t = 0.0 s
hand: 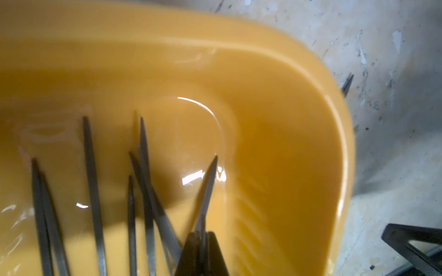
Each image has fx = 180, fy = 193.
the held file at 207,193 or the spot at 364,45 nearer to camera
held file at 207,193
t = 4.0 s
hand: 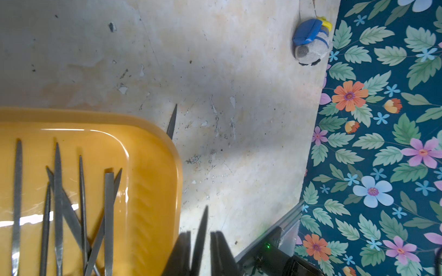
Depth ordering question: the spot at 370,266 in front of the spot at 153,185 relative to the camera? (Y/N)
N
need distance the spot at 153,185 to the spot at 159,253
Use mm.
57
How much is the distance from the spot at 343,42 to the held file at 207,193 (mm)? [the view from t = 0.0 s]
143
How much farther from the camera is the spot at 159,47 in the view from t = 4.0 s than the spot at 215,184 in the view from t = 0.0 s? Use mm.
55
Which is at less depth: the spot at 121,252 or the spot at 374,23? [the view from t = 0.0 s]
spot at 121,252
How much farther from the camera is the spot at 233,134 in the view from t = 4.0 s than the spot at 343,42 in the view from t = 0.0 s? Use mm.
153
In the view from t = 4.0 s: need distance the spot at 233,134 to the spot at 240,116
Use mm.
31
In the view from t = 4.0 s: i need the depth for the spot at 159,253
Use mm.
159
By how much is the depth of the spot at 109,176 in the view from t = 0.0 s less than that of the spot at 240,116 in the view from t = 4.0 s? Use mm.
207
